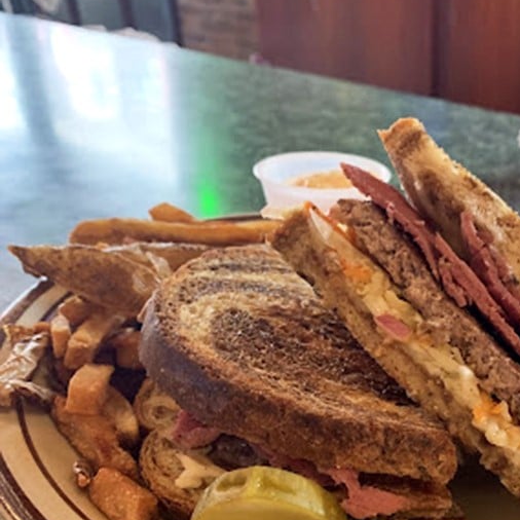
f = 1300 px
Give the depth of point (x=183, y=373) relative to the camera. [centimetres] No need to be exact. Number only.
40
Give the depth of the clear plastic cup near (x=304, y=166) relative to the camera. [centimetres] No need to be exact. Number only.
64
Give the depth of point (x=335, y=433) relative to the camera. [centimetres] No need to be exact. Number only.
39
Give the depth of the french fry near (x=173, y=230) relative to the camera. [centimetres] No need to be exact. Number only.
50
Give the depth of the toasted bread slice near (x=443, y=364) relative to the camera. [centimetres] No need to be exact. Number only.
41
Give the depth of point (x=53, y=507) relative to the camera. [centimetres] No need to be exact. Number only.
37
